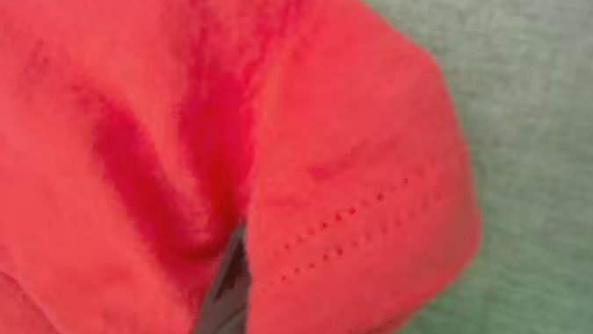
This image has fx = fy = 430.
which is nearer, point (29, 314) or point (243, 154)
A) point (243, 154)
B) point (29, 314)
A) point (243, 154)
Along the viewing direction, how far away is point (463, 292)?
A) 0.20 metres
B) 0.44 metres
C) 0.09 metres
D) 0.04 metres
C) 0.09 metres
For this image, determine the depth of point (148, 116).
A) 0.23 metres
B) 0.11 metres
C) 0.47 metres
B) 0.11 metres
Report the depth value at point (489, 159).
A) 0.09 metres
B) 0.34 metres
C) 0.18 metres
A) 0.09 metres
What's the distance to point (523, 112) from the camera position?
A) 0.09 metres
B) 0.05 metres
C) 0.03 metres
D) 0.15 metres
A) 0.09 metres
